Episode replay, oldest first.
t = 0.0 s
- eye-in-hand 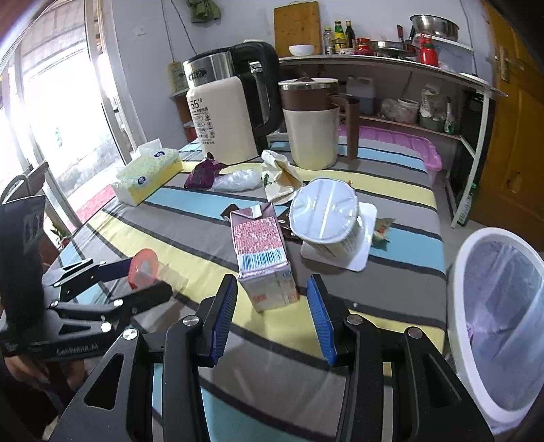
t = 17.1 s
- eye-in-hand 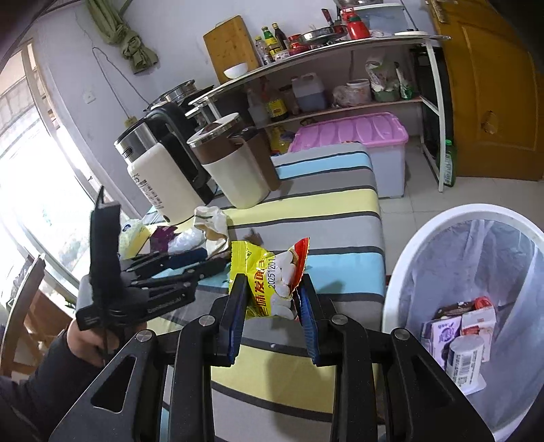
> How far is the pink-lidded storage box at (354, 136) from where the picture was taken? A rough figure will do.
30 in.
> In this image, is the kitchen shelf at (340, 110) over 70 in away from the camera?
No.
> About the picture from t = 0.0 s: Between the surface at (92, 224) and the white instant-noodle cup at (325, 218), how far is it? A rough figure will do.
18 in.
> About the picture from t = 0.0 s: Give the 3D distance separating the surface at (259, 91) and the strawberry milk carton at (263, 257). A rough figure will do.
12 in.
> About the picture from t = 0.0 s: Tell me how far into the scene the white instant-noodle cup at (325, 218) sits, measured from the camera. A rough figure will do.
5 in.
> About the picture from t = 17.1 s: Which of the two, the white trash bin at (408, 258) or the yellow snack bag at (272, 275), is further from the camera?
The white trash bin.
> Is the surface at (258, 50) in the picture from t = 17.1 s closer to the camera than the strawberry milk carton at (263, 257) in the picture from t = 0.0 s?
No.
